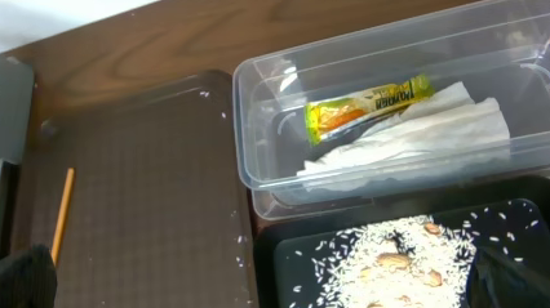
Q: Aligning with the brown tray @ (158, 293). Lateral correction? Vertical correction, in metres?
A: Move the gripper 0.104 meters to the left and 0.268 meters down.
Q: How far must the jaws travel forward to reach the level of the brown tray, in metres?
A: Roughly 0.255 meters ahead of the tips.
